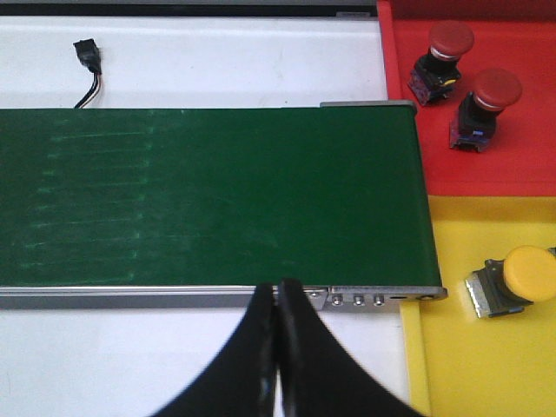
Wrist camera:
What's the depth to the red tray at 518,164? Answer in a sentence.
The camera is 40.3 centimeters from the red tray at 518,164.
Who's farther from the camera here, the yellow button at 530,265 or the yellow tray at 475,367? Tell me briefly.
Farther: the yellow tray
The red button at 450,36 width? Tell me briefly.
3.7 centimeters wide.
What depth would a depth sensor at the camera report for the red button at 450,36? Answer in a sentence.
I'd estimate 37.3 centimeters.
